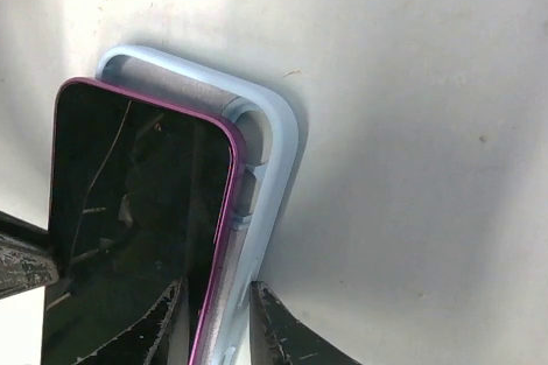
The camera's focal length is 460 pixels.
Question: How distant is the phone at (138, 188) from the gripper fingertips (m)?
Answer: 0.042 m

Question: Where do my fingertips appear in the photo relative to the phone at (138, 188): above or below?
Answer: below

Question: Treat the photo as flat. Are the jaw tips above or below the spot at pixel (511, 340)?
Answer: above

